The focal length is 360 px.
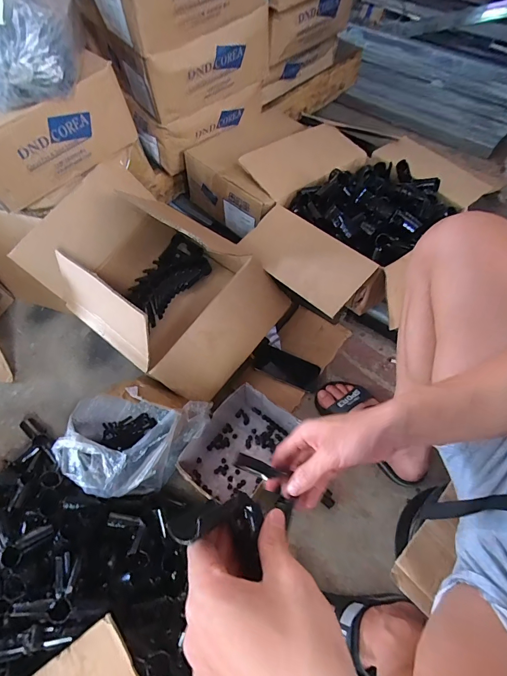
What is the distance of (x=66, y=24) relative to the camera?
24.66 inches

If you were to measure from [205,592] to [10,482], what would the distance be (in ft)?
2.074

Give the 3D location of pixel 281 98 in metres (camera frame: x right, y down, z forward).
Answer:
(0.082, -0.719, 1.110)

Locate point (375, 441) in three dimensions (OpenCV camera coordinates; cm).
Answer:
(12.6, 10.9, 36.6)

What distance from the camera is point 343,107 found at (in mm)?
1435

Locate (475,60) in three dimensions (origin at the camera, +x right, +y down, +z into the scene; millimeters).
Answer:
(893, -1116, 1509)

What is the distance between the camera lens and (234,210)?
86.8 cm

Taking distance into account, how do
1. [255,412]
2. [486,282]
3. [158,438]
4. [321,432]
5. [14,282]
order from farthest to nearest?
[14,282]
[255,412]
[158,438]
[486,282]
[321,432]

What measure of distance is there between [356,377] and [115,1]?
874 mm

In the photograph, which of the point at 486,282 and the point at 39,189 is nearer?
the point at 486,282

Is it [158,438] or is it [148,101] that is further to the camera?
[148,101]

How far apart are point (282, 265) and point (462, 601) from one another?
1.886 ft

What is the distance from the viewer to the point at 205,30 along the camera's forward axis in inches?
30.31

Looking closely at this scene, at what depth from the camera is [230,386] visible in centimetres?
77.5

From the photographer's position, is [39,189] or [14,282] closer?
[39,189]

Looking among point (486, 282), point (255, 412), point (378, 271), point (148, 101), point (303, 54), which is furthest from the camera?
point (303, 54)

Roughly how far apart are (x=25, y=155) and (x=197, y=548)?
2.512ft

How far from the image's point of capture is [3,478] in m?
0.639

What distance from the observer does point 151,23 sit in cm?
69.4

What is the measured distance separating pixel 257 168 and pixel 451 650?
873mm

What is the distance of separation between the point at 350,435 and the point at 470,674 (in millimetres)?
238

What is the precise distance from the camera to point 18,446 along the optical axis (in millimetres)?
735

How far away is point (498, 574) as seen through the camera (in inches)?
15.27
